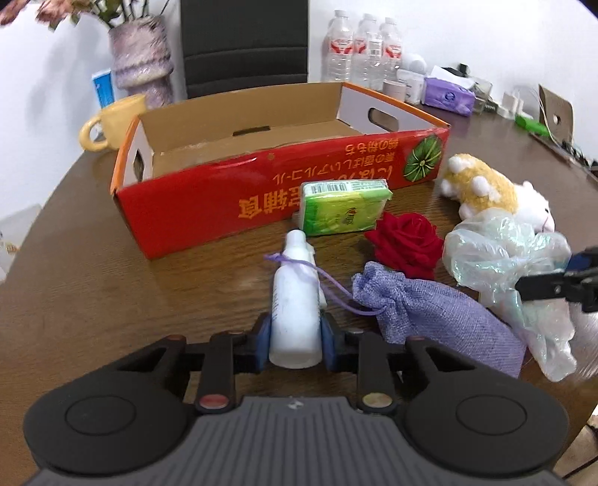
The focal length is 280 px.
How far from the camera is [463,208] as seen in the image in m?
0.230

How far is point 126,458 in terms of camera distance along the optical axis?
0.035 metres

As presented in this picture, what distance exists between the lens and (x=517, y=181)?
33.0cm

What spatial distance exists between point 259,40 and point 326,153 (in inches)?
16.21

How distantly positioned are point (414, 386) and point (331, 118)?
17.71 inches

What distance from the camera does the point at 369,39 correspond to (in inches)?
21.00

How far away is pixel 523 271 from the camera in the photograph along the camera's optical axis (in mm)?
144

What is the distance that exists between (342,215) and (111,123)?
0.433 m

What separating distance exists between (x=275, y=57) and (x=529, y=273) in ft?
1.816

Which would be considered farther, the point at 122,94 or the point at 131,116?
the point at 122,94

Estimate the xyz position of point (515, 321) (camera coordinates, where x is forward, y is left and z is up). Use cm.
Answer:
(13.7, -14.3, -4.6)

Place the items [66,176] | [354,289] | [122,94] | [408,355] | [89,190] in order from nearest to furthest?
[408,355]
[354,289]
[89,190]
[66,176]
[122,94]

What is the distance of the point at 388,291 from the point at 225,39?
1.777ft

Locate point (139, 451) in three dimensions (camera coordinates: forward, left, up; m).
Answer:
(0.038, 0.031, -0.039)

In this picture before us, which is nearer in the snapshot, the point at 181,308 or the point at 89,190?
the point at 181,308

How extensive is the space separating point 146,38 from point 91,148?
243 millimetres

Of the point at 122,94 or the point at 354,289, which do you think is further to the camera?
the point at 122,94

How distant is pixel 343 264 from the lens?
210mm

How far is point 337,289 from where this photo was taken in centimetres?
19.3

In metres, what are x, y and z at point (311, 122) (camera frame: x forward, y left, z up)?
(0.427, -0.025, 0.213)

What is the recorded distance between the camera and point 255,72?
0.478 metres

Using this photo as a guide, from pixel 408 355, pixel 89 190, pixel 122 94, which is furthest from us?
pixel 122 94

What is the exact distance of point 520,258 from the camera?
5.91 inches
